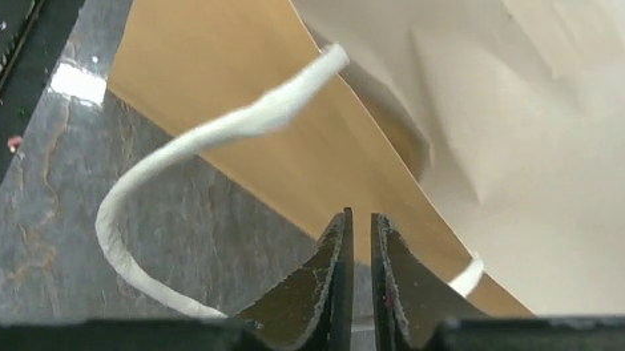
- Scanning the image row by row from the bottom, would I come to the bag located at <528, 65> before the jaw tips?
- No
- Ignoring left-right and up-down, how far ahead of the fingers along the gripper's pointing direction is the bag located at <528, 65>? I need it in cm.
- 11.7 cm
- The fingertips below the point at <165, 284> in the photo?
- No
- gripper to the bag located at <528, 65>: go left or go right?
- Right
